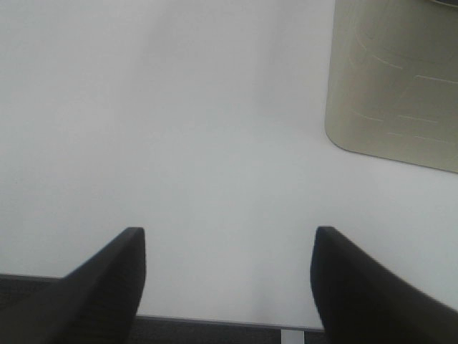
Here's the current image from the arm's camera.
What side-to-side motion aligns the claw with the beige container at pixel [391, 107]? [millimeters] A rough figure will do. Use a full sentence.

With respect to the gripper tips, the lateral displacement of the beige container is 145 mm to the right.

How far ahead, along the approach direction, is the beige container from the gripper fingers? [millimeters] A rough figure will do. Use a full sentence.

Depth-wise, along the approach, the beige container lies in front of the fingers by 204 mm.

